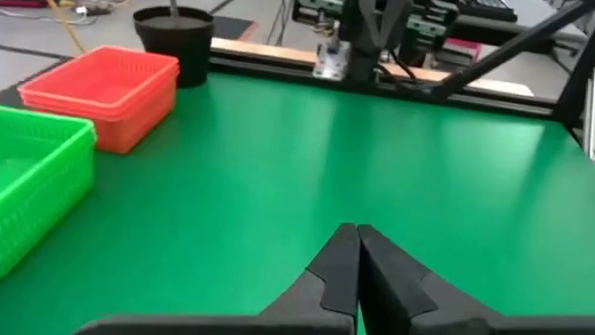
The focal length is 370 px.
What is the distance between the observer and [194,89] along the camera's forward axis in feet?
2.015

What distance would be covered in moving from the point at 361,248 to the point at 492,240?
36.4 centimetres

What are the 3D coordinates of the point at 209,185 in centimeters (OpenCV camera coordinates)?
(-9.9, 2.1, 42.6)

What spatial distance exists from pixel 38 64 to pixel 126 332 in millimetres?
2931

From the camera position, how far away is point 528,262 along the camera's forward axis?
0.363 m

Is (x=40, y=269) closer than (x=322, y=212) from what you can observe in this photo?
Yes

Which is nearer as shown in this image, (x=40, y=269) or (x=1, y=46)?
(x=40, y=269)

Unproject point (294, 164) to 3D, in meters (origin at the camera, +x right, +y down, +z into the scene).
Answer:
(-0.004, -0.004, 0.471)

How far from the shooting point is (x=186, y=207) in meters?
0.393

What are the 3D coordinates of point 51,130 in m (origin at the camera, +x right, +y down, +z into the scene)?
(-0.242, -0.036, 0.378)

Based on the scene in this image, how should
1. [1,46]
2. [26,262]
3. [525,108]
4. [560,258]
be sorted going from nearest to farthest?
[26,262]
[560,258]
[525,108]
[1,46]

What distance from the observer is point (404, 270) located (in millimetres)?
73

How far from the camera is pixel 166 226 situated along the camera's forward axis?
37.0cm

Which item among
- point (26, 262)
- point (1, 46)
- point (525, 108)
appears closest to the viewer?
point (26, 262)

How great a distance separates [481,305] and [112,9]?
13.060 ft

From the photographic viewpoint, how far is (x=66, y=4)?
11.018 feet

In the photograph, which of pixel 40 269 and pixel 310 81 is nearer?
pixel 40 269

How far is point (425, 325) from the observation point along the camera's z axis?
0.052 metres

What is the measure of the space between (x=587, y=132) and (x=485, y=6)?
23.71 inches

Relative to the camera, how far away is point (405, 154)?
510 millimetres

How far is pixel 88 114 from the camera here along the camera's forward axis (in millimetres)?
410

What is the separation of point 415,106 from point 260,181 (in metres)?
0.339

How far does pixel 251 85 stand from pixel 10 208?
416 millimetres
